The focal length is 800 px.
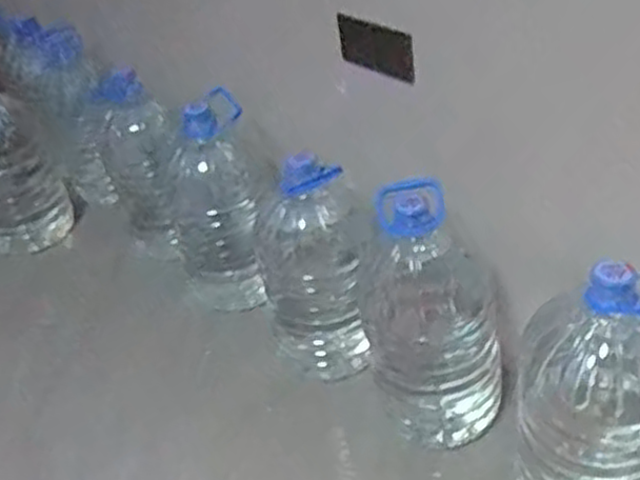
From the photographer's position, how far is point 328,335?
63.11 inches

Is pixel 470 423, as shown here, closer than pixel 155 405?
Yes

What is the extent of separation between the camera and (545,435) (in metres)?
1.341

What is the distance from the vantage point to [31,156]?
220.6cm

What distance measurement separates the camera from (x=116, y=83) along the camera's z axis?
1922 mm

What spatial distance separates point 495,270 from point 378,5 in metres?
0.674

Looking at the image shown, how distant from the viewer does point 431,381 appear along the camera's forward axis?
146.3cm

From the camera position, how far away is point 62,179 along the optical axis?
2248 mm

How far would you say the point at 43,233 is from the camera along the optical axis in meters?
2.304

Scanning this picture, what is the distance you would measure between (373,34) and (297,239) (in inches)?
15.89

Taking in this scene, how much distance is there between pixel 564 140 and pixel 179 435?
3.641 feet

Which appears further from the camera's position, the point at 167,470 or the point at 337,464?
the point at 167,470

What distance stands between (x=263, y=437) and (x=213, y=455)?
0.411ft

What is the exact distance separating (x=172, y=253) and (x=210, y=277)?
145 mm

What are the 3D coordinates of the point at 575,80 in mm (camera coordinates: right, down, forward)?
(431, -269, 1341)

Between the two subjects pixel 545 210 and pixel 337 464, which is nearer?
pixel 545 210

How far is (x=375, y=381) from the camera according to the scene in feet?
5.126

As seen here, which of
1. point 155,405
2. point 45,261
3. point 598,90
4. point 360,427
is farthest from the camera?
point 45,261

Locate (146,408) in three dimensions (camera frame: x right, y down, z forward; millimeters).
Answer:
(-425, 415, 1987)

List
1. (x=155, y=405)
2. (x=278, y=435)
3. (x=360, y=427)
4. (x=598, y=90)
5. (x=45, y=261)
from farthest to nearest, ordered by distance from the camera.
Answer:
1. (x=45, y=261)
2. (x=155, y=405)
3. (x=278, y=435)
4. (x=360, y=427)
5. (x=598, y=90)

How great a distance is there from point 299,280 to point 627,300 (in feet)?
2.194

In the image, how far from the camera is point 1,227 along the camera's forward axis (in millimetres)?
2296

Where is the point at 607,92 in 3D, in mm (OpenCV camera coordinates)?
(483, -248, 1330)
